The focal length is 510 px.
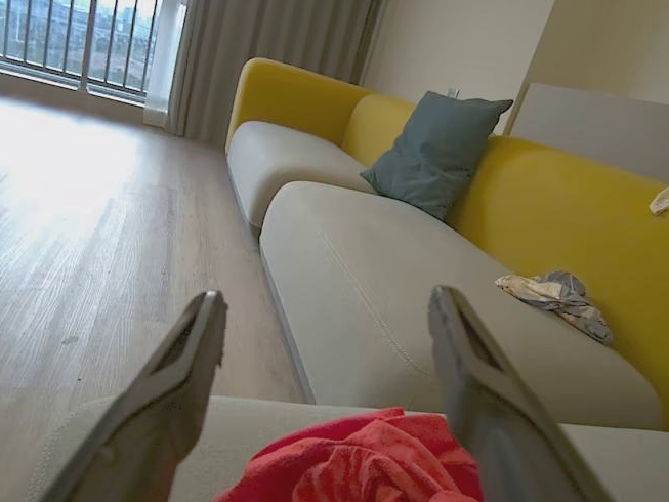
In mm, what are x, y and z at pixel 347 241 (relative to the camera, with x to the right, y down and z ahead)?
(30, -21, 1141)

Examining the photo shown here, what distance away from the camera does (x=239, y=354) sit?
4.019ft

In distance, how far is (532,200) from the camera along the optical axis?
1369mm

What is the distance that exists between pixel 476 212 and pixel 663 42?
971 mm

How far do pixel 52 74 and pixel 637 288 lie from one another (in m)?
3.394

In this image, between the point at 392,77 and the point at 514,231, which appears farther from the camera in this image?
the point at 392,77

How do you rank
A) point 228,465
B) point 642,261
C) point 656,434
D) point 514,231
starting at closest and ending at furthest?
point 228,465, point 656,434, point 642,261, point 514,231

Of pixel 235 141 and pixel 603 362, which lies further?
pixel 235 141

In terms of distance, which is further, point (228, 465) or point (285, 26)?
point (285, 26)

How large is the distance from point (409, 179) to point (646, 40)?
104.3cm

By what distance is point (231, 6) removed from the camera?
319.1 cm

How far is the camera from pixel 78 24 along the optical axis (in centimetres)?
306.5

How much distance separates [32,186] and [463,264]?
1.552 metres

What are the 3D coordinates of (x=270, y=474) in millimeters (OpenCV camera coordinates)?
(-36, 125, 292)

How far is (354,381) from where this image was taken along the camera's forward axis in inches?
32.76

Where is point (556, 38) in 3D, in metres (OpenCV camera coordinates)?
(0.868, -0.828, 1.954)

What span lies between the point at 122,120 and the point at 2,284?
2.315 m

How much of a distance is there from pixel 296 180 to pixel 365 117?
94.3cm

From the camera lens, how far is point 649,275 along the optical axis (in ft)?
3.374

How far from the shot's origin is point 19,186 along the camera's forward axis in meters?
1.774

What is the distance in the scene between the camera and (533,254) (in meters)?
1.300

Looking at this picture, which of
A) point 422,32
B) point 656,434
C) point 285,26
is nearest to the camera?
point 656,434

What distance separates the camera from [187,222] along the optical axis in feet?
6.249
